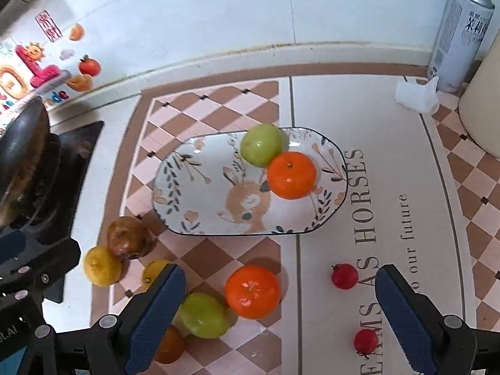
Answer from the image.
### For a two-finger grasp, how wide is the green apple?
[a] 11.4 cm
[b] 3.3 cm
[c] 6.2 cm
c

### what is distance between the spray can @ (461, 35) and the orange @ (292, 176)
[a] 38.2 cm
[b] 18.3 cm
a

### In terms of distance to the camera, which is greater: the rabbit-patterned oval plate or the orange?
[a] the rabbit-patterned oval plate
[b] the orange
a

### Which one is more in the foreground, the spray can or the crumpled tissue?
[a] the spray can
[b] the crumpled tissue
a

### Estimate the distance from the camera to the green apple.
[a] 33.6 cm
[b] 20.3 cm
a

